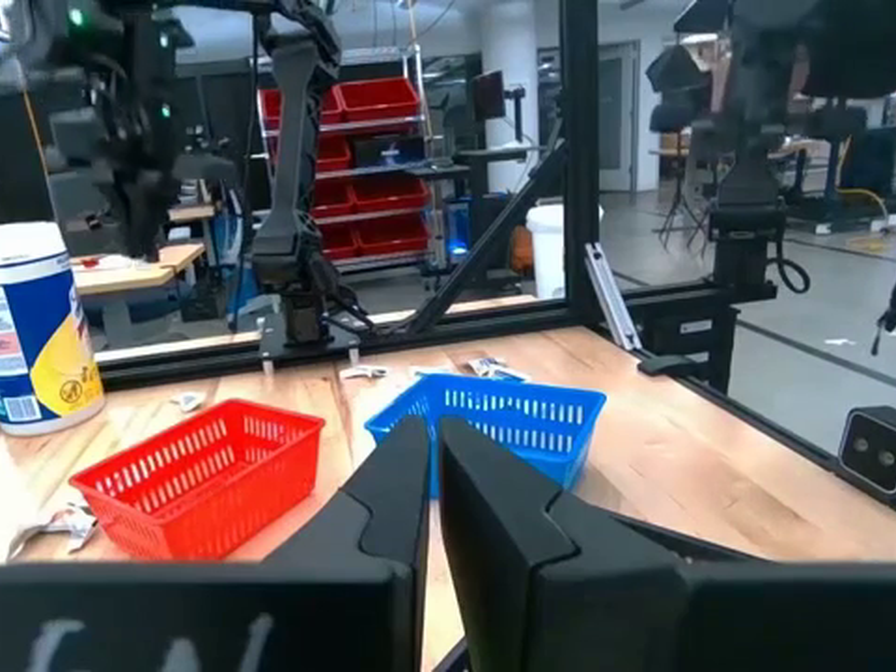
Right now, the red basket at x=165, y=482 is 405 millimetres from the gripper tips.
